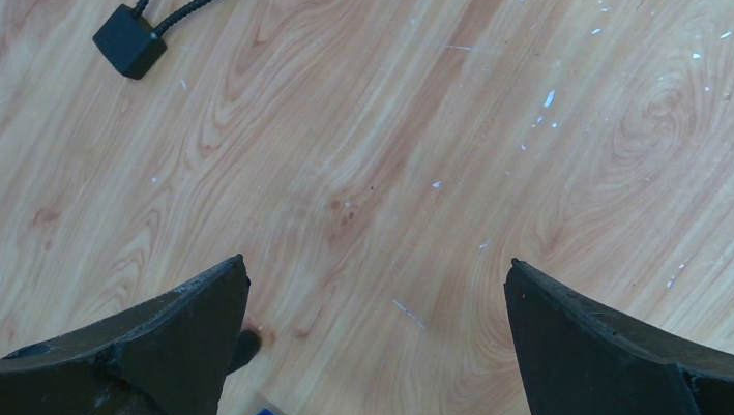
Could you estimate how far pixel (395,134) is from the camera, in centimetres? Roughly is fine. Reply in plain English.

In this image, the depth of pixel (395,134) is roughly 24cm.

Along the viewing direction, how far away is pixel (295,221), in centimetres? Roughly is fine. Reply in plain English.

The estimated depth of pixel (295,221) from the camera is 26cm.

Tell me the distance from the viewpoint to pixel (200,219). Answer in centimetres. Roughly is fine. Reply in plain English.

Pixel (200,219) is at a depth of 28cm.

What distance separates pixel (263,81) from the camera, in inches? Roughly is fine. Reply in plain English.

The range from the camera to pixel (263,81) is 11in.

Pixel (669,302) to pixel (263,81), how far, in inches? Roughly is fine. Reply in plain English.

Measured in 3D, the distance from pixel (669,302) to pixel (263,81) is 10in.

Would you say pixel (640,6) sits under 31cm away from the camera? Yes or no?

Yes

